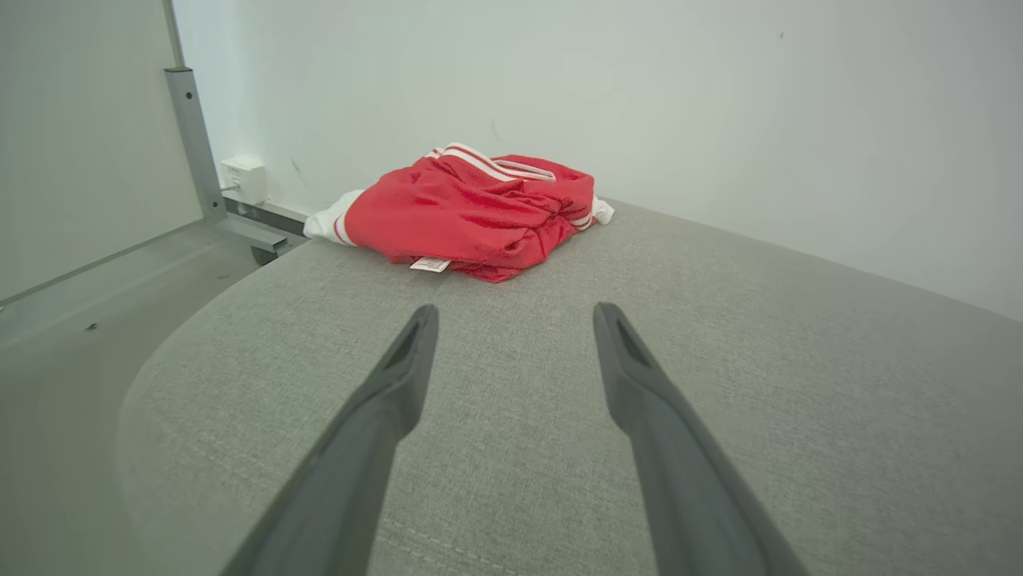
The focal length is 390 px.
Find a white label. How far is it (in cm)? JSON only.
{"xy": [435, 265], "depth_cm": 28.6}
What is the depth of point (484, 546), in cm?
18.1
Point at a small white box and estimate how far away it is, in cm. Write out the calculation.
Position in the image: (243, 169)
Opposite edges: (241, 156), (248, 203)
Size in the image = √((248 - 241)² + (203 - 156)²) = 48 px
True size ≈ 10.4 cm
Depth = focal length · true size / size in the image = 390 · 10.4 / 48 = 84.5 cm
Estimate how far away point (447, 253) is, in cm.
28.4
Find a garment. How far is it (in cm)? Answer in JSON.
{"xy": [477, 210], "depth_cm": 33.1}
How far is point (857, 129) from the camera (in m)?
0.55
